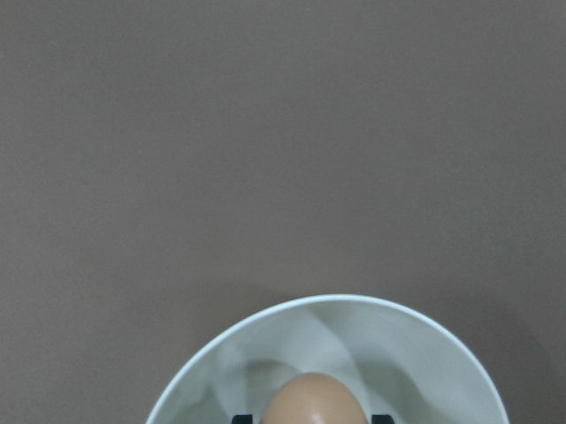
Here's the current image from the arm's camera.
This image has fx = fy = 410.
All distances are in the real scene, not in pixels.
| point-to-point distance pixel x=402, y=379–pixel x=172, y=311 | 95 mm |
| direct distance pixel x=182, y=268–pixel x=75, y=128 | 69 mm |
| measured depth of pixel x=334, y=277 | 173 mm |
